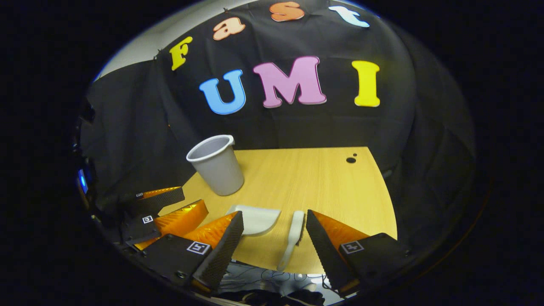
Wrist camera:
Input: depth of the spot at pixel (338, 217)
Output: The depth of the spot at pixel (338, 217) is 39.8 cm.
